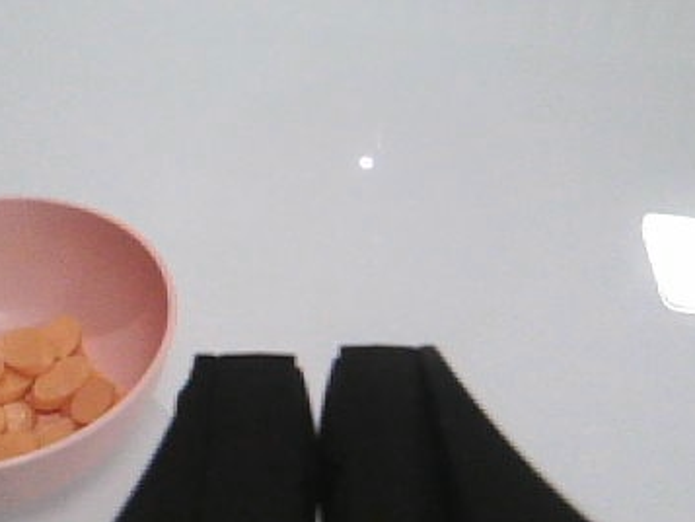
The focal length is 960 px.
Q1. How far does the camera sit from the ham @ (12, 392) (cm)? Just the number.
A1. 36.6

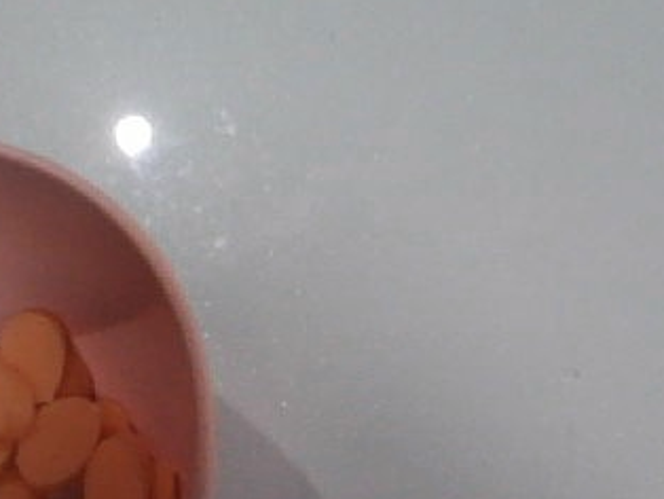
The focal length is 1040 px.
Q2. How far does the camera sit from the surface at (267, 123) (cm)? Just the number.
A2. 28.3

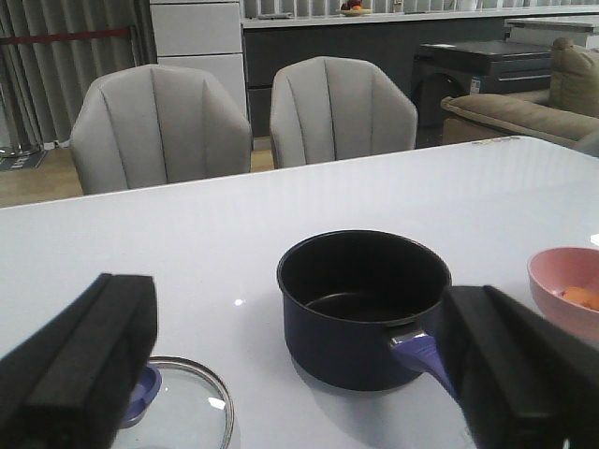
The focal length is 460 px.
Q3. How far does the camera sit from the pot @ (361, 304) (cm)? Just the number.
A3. 53.0

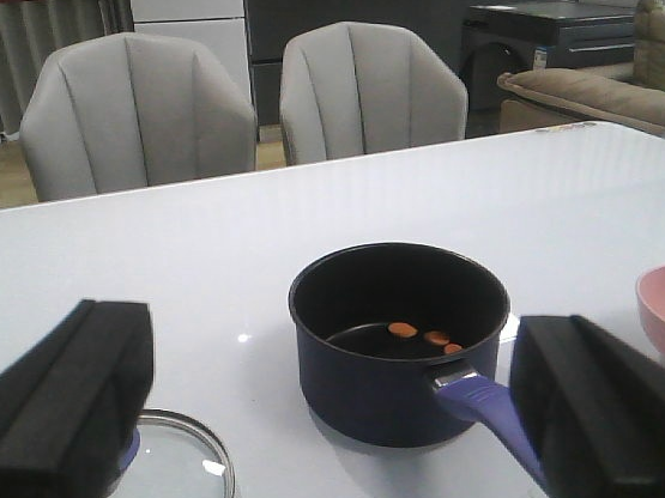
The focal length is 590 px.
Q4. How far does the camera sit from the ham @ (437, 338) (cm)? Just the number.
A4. 52.9

